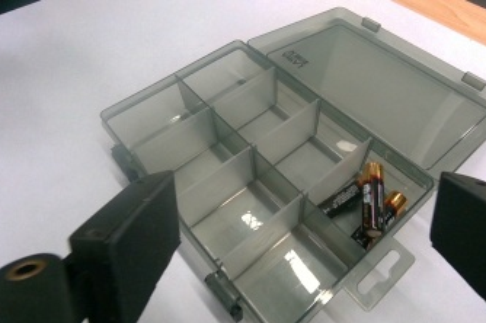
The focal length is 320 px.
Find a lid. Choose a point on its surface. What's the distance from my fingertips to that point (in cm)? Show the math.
Where the fingertips would meet: pixel (299, 192), depth ≈ 11.2 cm
Lid: pixel (425, 105), depth ≈ 27.5 cm
Forward = object depth - fingertip depth = 27.5 - 11.2 = 16.3 cm
Right of the fingertips ≈ 12.3 cm
Down from the fingertips ≈ -6.7 cm
Distance = √(forward² + right² + down²) = √(16.3² + 12.3² + (-6.7)²) = 21.5 cm
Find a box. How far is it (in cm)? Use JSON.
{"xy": [315, 101], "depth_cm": 22.7}
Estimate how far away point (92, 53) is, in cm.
33.0
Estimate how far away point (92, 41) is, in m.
0.340
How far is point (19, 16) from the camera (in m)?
0.365
